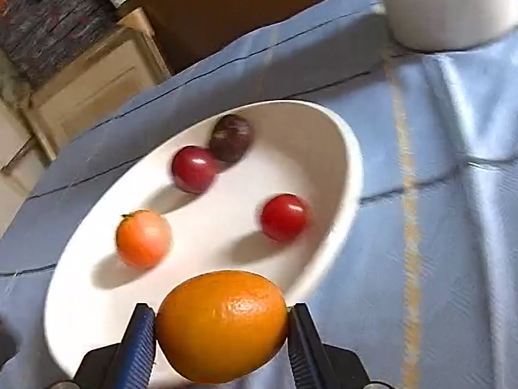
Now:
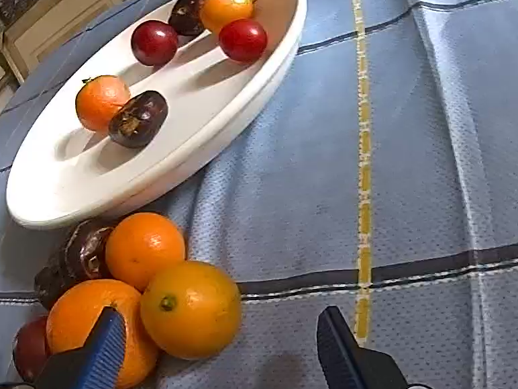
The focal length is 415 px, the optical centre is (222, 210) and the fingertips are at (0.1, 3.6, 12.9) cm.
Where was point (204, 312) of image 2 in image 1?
out of view
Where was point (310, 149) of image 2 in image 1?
[356, 334]
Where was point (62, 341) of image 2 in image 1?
out of view
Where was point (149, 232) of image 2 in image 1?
out of view
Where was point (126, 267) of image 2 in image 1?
out of view
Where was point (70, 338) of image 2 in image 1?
out of view
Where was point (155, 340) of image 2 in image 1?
out of view
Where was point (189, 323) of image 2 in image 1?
out of view
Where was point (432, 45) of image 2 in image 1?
[482, 216]
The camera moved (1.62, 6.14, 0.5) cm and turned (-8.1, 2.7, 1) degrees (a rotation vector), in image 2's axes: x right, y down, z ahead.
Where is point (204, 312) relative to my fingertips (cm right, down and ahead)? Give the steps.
Same point in image 1: out of view, so can't triangulate
Depth ≈ 13.6 cm
Right of the camera = (x - centre x) · depth / focal length = (204 - 222) · 13.6 / 415 = -0.6 cm
Down from the camera = (y - centre y) · depth / focal length = (312 - 210) · 13.6 / 415 = 3.3 cm
From the fingertips = (right, down, depth) - fingertips = (-0.6, 3.3, 13.6) - (0.1, 3.6, 12.9) = (-0.7, -0.3, 0.7) cm
Between the fingers? maybe
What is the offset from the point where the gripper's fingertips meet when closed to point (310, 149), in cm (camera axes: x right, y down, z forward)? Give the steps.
Same point in image 1: (356, 334)
Lens distortion: too large to triangulate
Depth ≈ 19.4 cm
Right of the camera = (x - centre x) · depth / focal length = (310 - 222) · 19.4 / 415 = 4.1 cm
Down from the camera = (y - centre y) · depth / focal length = (149 - 210) · 19.4 / 415 = -2.9 cm
From the fingertips = (right, down, depth) - fingertips = (4.1, -2.9, 19.4) - (0.1, 3.6, 12.9) = (4.0, -6.5, 6.5) cm
Between the fingers? no
